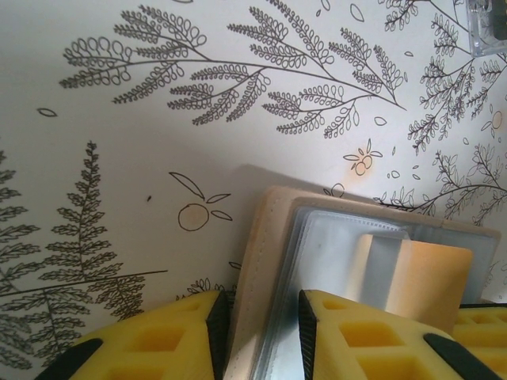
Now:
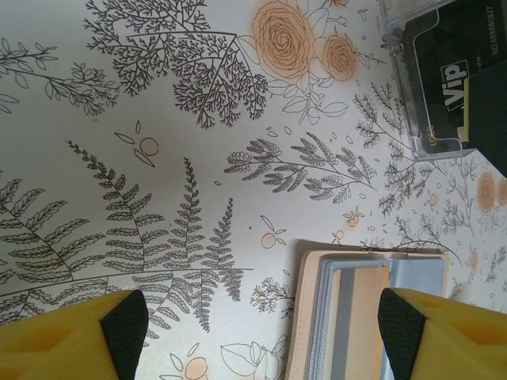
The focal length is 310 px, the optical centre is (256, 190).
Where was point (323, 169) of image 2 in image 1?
[303, 74]
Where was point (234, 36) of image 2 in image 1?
out of view
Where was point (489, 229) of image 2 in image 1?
out of view
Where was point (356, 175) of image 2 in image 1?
[370, 83]
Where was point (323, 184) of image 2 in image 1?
[304, 102]
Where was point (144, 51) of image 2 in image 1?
out of view
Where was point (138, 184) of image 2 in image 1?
out of view
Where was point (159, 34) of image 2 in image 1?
out of view
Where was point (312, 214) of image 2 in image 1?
[283, 161]
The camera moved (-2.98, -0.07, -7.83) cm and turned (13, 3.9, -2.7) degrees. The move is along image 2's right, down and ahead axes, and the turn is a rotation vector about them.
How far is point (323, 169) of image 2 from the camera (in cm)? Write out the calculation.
Match in image 1: (303, 74)
Lens distortion: small
Corrected for the turn = (303, 74) rotated by (-13, -3.9, 2.7) degrees = (283, 151)
Parallax in x = 283 − 323 = -40 px
Pixels from centre = 283 − 256 = 27 px
Depth = (focal length × move right − pixels from centre × move ahead) ÷ parallax = (310 × (-2.98) − 27 × (-7.83)) ÷ (-40) = (-923.8 − (-211.41)) ÷ (-40) = -712.39 ÷ (-40) = 17.8 cm
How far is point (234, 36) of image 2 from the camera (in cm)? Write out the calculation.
Match in image 1: out of view, so can't triangulate
Depth by eye ≈ 14.4 cm
